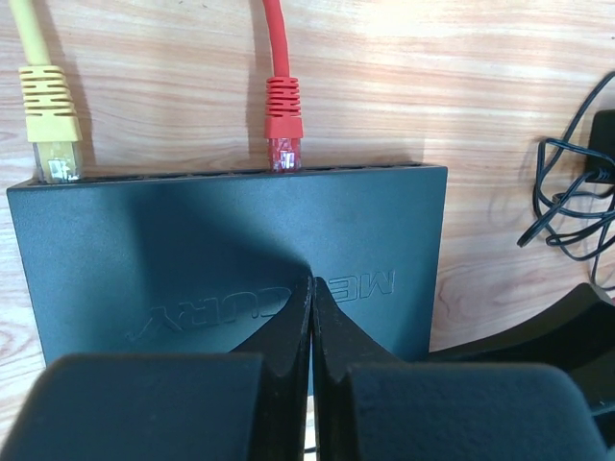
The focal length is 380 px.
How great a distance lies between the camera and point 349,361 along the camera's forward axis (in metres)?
0.071

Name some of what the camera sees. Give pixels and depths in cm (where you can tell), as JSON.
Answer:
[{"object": "yellow plug", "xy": [53, 130], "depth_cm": 11.9}, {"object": "coiled black wire", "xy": [567, 206]}, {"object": "black switch", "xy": [221, 240], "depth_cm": 13.2}, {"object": "red plug", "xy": [284, 125], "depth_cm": 13.9}]

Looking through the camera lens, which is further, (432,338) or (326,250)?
(432,338)

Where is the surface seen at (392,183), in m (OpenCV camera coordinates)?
(0.032, -0.020, 0.153)

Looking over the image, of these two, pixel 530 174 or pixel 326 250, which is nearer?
pixel 326 250

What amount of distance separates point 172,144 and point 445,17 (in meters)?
0.133

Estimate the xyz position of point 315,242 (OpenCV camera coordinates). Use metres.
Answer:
(0.001, 0.004, 0.146)

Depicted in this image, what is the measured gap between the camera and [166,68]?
0.438 ft

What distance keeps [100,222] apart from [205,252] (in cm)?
3.4

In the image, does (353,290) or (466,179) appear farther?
(466,179)

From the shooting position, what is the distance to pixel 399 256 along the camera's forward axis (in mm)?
163

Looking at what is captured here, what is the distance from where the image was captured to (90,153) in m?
0.132

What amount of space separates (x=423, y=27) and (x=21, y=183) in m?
0.168

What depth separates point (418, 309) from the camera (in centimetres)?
17.6

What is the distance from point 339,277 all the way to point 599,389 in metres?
0.099

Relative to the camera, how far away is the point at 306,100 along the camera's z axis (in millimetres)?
155

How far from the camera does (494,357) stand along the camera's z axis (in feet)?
0.592

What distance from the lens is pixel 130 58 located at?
0.128 meters
